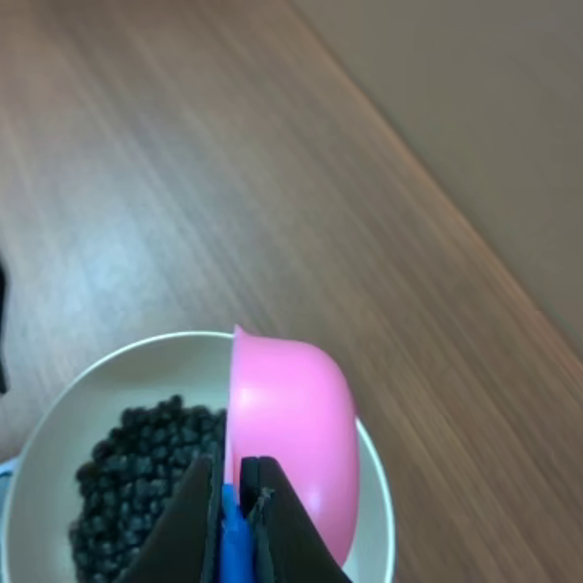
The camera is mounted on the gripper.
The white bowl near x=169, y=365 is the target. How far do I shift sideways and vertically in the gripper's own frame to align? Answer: Left: 3.7 cm, then down: 8.0 cm
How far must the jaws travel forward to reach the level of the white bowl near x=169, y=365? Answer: About 16.5 cm
